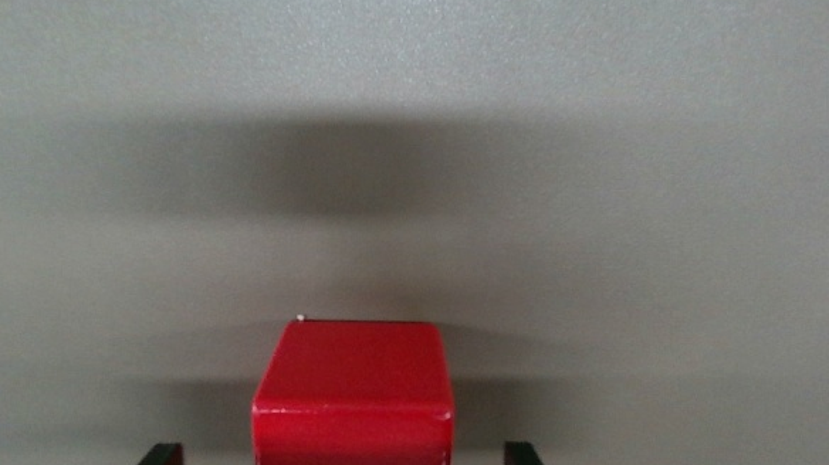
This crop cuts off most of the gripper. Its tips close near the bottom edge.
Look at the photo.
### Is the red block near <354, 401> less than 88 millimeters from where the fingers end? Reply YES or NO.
YES.

